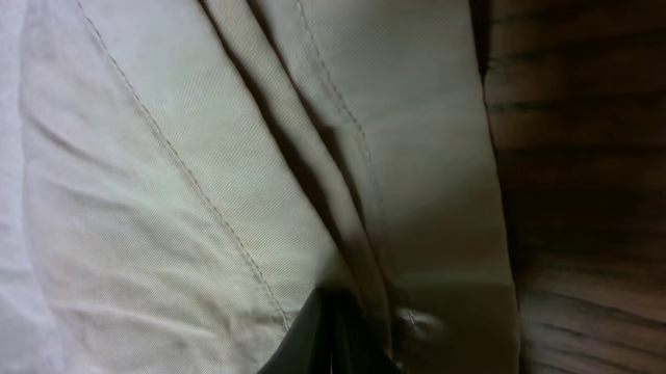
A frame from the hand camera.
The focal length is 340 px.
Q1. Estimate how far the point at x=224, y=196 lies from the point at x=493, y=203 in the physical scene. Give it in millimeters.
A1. about 71 millimeters

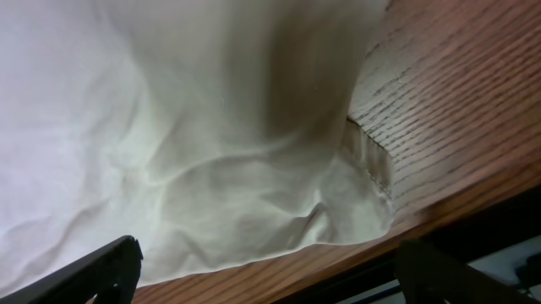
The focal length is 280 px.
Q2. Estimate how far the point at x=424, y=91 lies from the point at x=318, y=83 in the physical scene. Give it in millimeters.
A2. about 50 millimeters

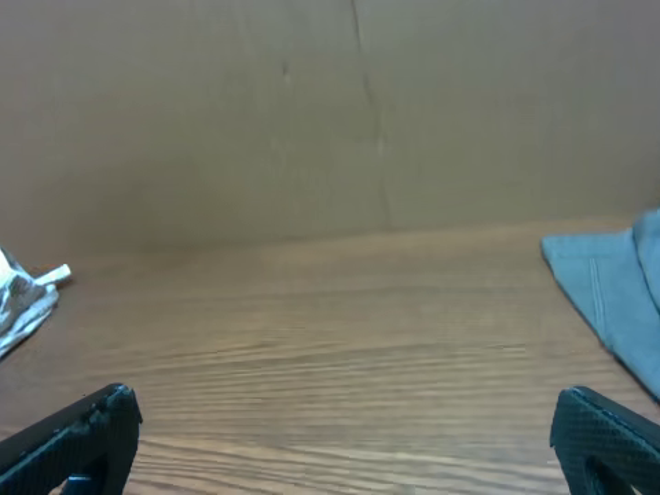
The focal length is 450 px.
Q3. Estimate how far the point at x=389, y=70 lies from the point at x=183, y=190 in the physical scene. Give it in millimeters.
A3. about 360 millimeters

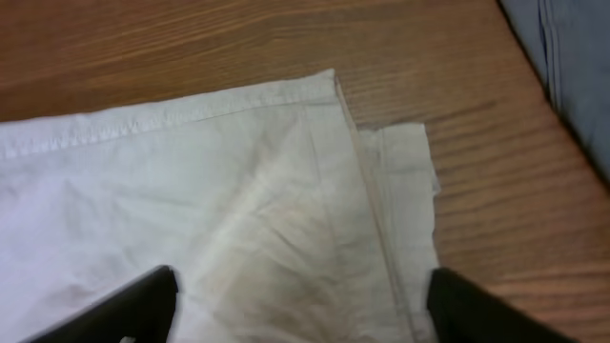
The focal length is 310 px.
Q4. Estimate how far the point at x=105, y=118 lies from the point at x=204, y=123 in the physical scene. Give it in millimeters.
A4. about 88 millimeters

